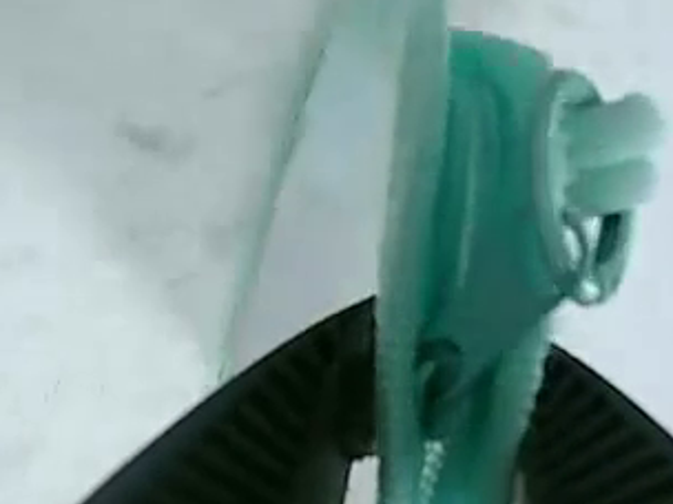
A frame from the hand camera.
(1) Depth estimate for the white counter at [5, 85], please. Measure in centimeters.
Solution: Its depth is about 26.0 centimeters.
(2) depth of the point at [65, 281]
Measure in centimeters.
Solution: Its depth is about 28.8 centimeters.
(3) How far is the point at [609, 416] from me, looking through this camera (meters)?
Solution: 0.111 meters.
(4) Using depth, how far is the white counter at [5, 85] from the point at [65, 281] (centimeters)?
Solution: That's roughly 5.8 centimeters.
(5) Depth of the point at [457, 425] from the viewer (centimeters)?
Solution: 12.0 centimeters from the camera.
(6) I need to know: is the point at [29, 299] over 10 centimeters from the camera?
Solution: Yes.
